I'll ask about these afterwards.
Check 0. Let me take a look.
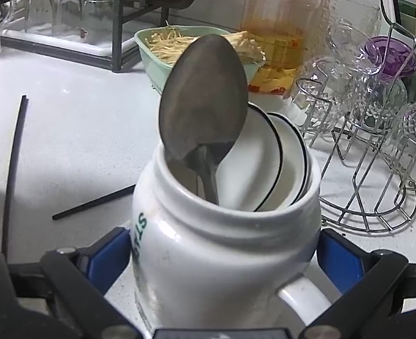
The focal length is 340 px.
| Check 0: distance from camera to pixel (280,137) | 12.7 centimetres |
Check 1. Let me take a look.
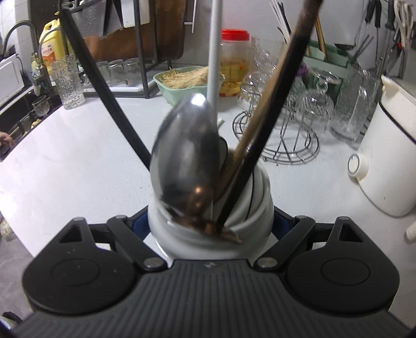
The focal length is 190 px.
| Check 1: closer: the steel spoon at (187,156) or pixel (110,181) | the steel spoon at (187,156) |
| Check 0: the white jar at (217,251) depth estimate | 10.5 centimetres |
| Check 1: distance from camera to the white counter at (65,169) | 27.2 centimetres |
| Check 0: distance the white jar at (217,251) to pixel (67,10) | 51.3 centimetres |
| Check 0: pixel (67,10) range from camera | 47.5 centimetres |
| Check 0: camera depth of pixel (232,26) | 52.8 centimetres |
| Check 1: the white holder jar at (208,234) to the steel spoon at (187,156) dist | 3.6 centimetres |
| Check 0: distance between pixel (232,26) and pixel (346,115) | 28.4 centimetres |
